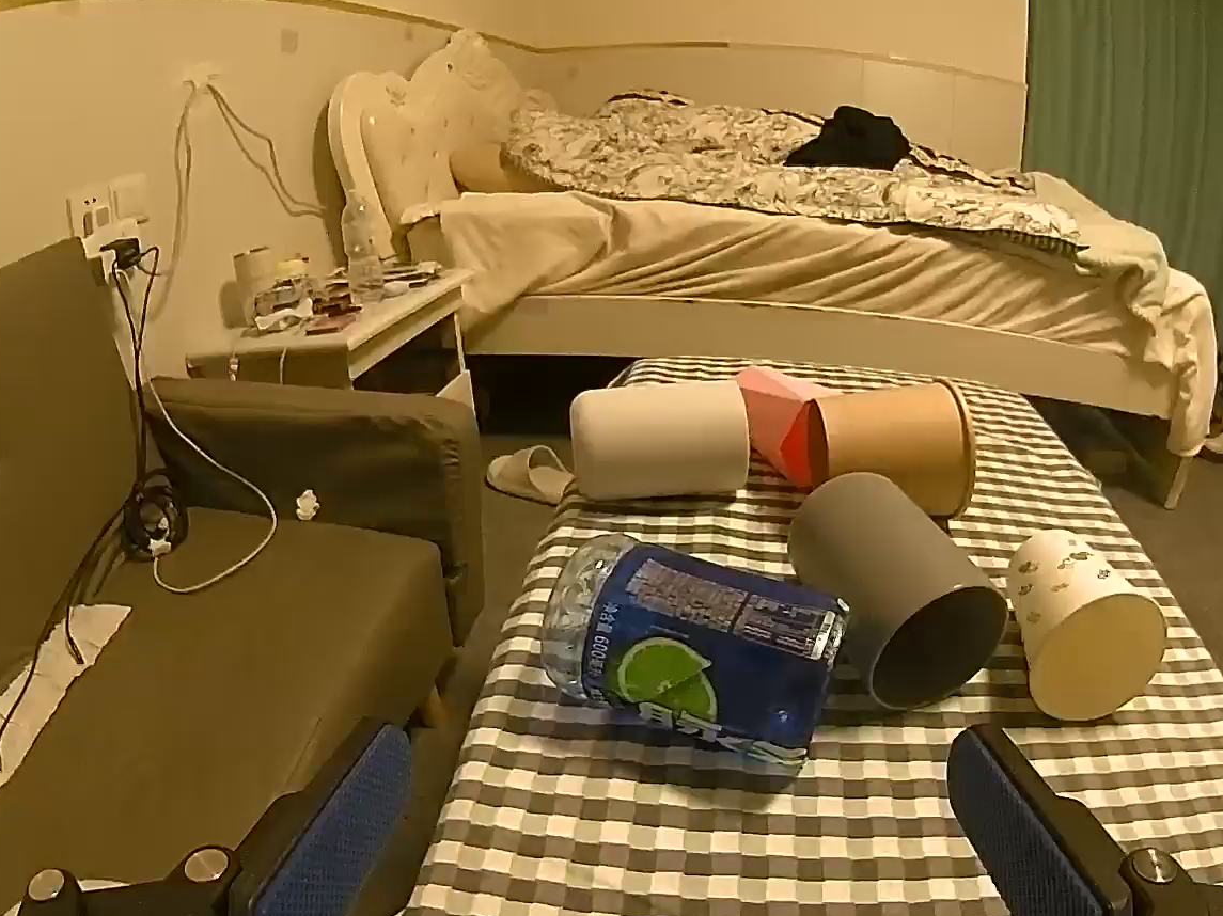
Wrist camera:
Prompt: If the arm picks up objects in order from the right of the image to the left, which does it grab first, the brown cup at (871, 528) or the slipper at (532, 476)?
Response: the brown cup

Prompt: If the robot must leave behind whichever item appears nearer the bottom of the photo, which of the slipper or the bottle at (722, 654) does it take?
Response: the slipper

Prompt: Suppose the slipper and the brown cup swapped spots. In the image, which side of the slipper would the brown cup then be on: right or left?
Response: left

